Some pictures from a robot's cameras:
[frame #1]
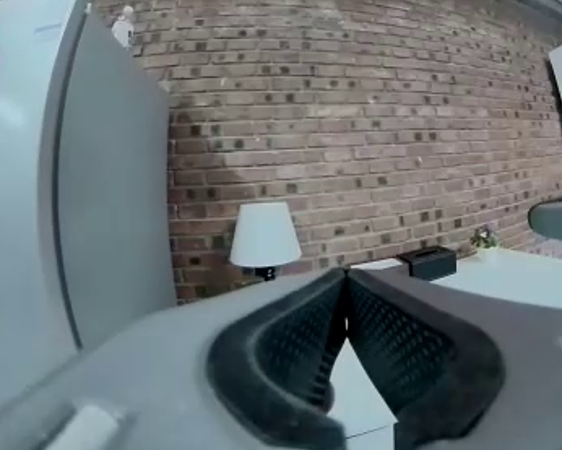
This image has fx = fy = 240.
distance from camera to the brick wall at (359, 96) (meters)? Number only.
0.87
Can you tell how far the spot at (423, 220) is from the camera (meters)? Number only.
0.95
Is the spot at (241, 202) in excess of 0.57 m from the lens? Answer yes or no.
Yes
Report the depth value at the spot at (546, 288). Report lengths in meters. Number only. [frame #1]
0.52
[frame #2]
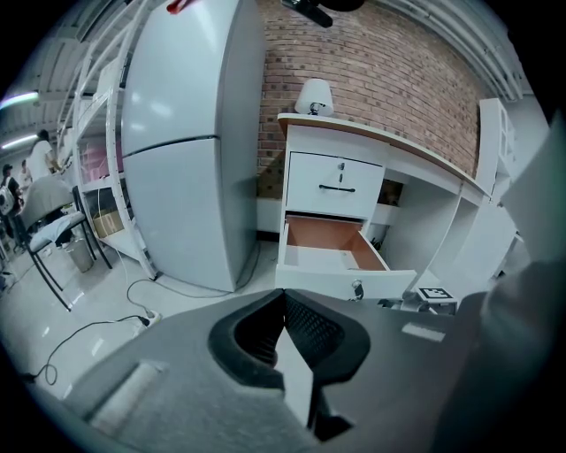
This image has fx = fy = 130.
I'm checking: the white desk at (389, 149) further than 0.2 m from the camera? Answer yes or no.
Yes
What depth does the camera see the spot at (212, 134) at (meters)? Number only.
0.30
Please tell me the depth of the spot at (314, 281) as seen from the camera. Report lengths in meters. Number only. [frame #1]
0.10
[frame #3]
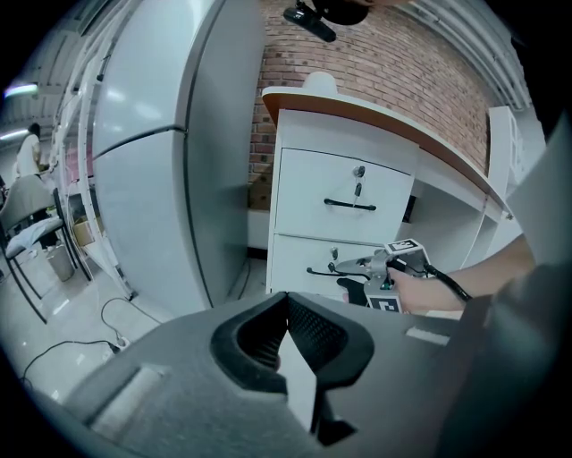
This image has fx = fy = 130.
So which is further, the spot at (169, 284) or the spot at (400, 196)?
spot at (169, 284)
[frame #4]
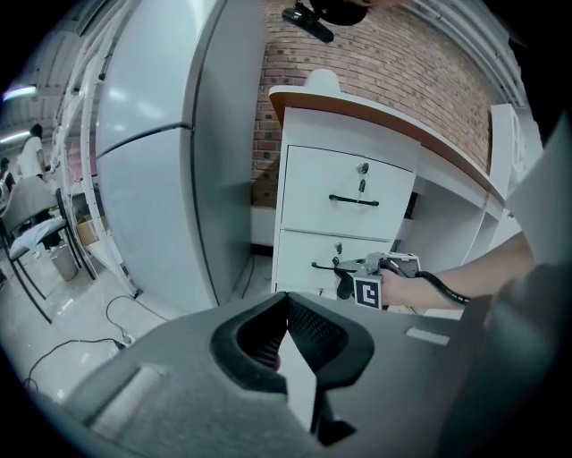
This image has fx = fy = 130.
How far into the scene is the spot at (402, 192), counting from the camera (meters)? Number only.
0.26
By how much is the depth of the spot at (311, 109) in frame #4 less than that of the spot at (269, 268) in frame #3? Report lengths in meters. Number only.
0.14
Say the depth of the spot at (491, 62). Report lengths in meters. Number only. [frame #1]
0.84
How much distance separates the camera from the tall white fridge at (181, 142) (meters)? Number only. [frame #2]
0.31
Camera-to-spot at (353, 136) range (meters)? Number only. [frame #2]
0.33
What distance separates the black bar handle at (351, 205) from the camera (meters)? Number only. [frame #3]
0.26
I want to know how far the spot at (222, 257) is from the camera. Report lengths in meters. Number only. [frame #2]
0.49
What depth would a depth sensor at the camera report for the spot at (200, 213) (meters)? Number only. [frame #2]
0.41
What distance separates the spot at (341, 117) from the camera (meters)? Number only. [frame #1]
0.88
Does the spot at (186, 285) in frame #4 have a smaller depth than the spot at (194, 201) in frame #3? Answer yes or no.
No
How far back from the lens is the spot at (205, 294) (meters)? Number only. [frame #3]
0.38
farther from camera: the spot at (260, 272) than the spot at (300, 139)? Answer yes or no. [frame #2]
Yes
